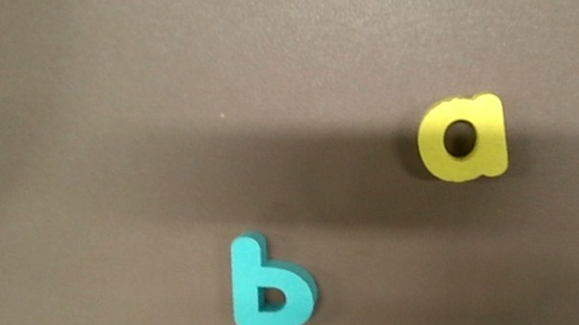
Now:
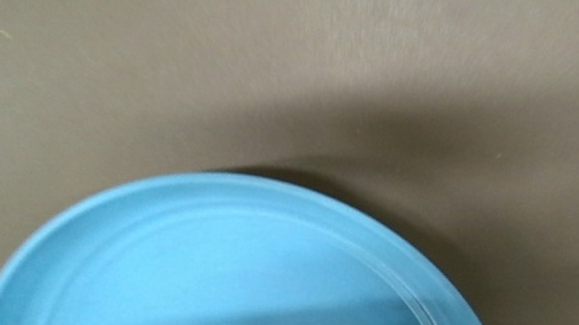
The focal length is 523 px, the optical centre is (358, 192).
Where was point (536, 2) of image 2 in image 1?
out of view
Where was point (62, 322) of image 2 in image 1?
out of view
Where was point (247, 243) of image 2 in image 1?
out of view
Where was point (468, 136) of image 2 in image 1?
out of view
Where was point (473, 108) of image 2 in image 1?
out of view
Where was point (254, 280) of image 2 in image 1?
out of view
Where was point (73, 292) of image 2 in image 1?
out of view
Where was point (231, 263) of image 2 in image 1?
out of view
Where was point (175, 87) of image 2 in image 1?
out of view
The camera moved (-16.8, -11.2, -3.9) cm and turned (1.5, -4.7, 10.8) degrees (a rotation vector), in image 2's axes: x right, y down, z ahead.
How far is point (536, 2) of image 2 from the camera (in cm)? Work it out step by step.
In image 1: out of view, so can't triangulate
Depth ≈ 17.0 cm
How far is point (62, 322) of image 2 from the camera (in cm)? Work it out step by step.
In image 1: out of view, so can't triangulate
Depth ≈ 19.4 cm
